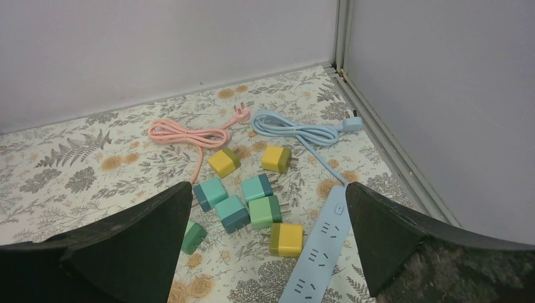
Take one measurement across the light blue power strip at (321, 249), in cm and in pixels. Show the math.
True size ≈ 4.3 cm
Edge pixels: (307, 243), (338, 257)
Size in the image = sqrt((338 - 307)^2 + (257 - 243)^2) = 34 px
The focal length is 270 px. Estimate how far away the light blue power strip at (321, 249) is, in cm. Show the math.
Distance = focal length * true size / size in the image = 270 * 4.3 / 34 = 34.1 cm
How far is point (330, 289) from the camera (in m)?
0.348
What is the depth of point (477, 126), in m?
0.356
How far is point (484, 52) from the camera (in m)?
0.324
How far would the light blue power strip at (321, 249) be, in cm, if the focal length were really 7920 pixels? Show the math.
Distance = focal length * true size / size in the image = 7920 * 4.3 / 34 = 1001.6 cm
